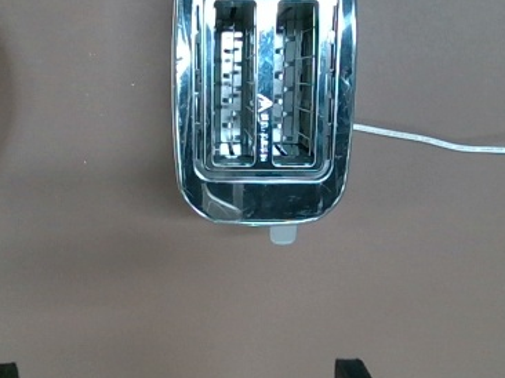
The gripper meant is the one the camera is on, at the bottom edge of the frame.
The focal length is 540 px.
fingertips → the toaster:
32cm
